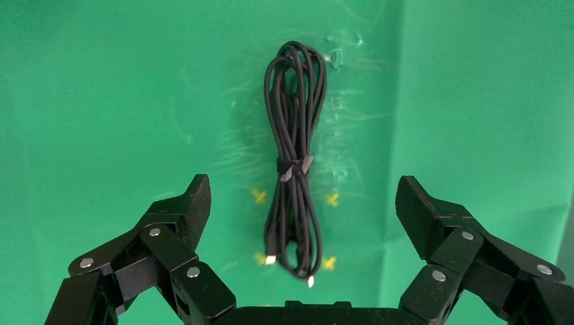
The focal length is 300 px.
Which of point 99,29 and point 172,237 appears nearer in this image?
point 172,237

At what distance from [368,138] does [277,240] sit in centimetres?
11.9

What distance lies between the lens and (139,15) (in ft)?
0.793

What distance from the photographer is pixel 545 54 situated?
0.229 m

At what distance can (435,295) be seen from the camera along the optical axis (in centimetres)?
7.7

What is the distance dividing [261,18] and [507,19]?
19.1 cm

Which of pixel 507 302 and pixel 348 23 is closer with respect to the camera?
pixel 507 302

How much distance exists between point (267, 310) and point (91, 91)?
0.269m

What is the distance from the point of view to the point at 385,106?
24.5 cm

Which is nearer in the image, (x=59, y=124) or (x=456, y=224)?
(x=456, y=224)

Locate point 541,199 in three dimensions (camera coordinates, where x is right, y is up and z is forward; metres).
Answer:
(0.219, -0.029, 0.252)

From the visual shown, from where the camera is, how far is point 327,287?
282 millimetres

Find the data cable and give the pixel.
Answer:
(295, 162)

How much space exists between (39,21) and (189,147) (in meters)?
0.161

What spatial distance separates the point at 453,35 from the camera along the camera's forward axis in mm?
230

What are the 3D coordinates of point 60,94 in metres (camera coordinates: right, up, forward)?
(-0.200, 0.063, 0.257)

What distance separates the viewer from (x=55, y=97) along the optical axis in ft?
0.845

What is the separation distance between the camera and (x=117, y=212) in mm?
277
